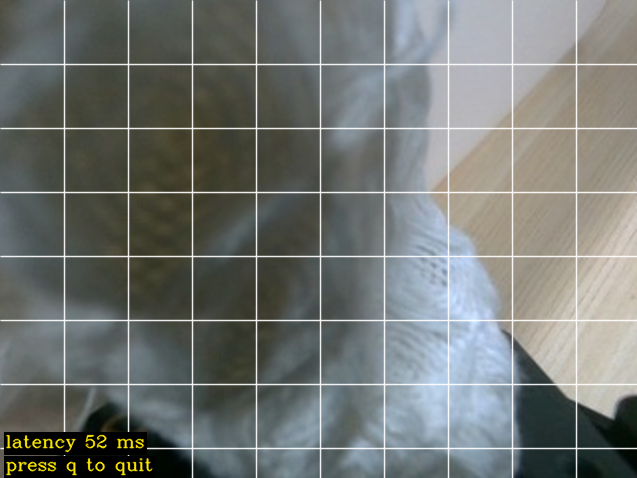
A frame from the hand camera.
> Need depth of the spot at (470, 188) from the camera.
17.7cm
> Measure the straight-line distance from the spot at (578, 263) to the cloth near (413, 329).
12.2cm
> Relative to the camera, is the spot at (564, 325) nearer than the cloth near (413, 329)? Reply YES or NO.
NO
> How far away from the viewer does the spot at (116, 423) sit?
6.3cm
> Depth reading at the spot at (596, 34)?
20.3cm
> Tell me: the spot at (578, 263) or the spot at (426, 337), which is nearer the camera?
The spot at (426, 337)
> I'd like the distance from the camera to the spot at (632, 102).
18.3cm
